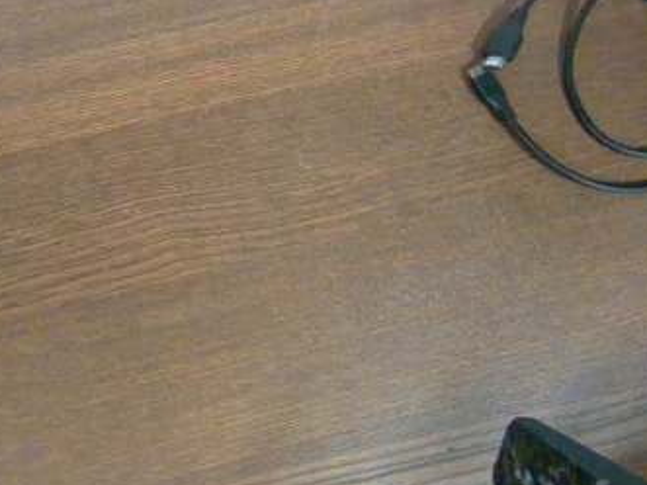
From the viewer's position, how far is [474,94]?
0.465 metres

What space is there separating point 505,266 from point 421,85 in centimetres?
13.6

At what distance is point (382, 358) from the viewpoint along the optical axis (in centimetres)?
41.4

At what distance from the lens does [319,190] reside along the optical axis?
0.425 meters

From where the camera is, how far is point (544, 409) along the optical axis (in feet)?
1.420

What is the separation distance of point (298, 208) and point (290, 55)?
0.109 m

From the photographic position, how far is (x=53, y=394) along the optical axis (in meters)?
0.362

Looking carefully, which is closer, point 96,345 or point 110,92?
point 96,345

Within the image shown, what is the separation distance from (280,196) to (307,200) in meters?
0.018

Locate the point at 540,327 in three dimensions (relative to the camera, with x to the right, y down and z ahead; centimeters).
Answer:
(13.7, 5.4, 44.3)

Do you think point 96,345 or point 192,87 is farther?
point 192,87

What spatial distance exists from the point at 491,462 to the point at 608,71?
287 mm

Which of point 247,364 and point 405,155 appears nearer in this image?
point 247,364

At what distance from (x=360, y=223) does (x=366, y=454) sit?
0.144 m

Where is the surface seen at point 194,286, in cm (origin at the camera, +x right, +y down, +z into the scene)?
(-8.1, 2.8, 39.4)

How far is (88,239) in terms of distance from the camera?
15.09 inches

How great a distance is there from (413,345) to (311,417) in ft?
0.261

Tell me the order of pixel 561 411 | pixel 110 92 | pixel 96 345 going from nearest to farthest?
pixel 96 345 → pixel 110 92 → pixel 561 411

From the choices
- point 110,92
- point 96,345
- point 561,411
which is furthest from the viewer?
point 561,411

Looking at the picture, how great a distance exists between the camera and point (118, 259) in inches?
15.18

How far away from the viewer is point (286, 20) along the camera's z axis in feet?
1.455

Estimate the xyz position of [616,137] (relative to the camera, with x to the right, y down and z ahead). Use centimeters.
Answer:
(20.1, -7.4, 48.3)

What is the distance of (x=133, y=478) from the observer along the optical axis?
365 millimetres
